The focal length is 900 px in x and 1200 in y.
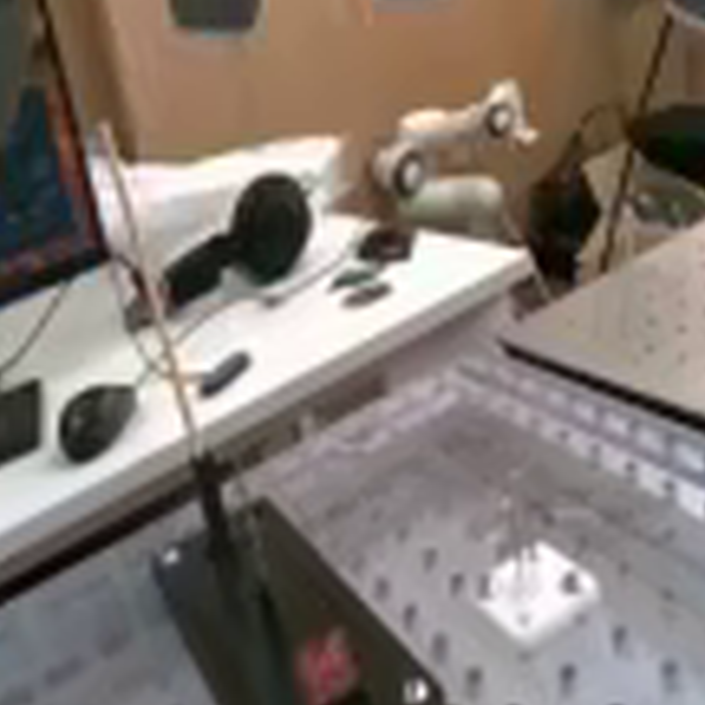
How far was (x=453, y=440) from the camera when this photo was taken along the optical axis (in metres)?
0.501

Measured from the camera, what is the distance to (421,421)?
535 mm

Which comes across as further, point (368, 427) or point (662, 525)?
point (368, 427)

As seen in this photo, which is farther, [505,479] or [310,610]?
[505,479]

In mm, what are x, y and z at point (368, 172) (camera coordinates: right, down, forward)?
(51, -440, 2882)

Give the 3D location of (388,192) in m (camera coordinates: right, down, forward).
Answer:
(0.111, -0.379, 2.786)

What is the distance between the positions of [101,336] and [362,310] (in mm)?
403

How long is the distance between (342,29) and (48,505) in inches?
86.67

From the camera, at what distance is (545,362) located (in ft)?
1.843

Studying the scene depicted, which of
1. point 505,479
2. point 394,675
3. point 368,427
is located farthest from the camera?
point 368,427

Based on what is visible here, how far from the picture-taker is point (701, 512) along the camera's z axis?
1.254ft

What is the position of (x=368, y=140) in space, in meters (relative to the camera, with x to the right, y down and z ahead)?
(0.051, -0.518, 2.871)

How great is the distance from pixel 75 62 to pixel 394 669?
2.517m

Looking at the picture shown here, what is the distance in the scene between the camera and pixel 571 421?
1.581 feet

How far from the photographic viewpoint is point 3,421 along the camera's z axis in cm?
94.3

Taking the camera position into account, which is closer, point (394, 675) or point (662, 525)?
point (394, 675)

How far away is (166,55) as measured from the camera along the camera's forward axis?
2520 millimetres

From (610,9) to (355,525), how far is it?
3.201 meters

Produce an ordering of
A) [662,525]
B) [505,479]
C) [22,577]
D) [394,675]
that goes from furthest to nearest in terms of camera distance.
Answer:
[22,577], [505,479], [662,525], [394,675]

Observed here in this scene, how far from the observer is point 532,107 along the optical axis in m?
3.204

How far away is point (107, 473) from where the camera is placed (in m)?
0.794

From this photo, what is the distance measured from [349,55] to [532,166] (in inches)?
32.15

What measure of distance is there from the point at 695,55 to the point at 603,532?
10.044 feet
